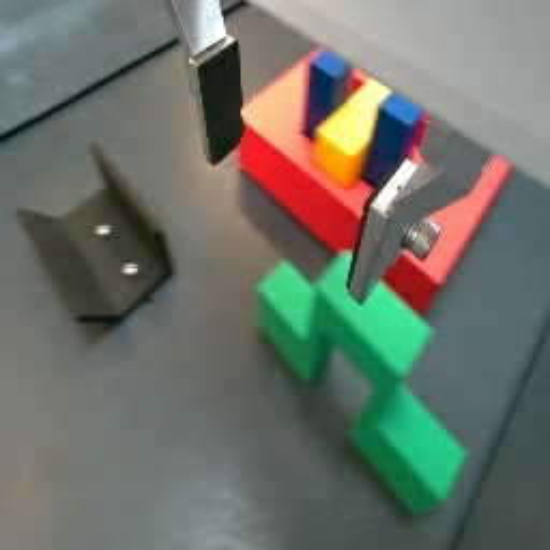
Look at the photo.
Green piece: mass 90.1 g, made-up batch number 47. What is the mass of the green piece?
90.1 g
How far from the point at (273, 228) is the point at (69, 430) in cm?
Around 22 cm, point to point.
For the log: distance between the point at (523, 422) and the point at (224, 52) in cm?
I get 28 cm.
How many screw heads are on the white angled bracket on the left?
Two, but the bracket is black, not white
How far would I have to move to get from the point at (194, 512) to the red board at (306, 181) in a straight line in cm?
Around 22 cm, point to point.
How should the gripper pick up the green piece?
Close the jaws on two opposite flat sides and lift it gently.
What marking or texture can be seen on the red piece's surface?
Plain solid colour, no visible pattern
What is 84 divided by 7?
12
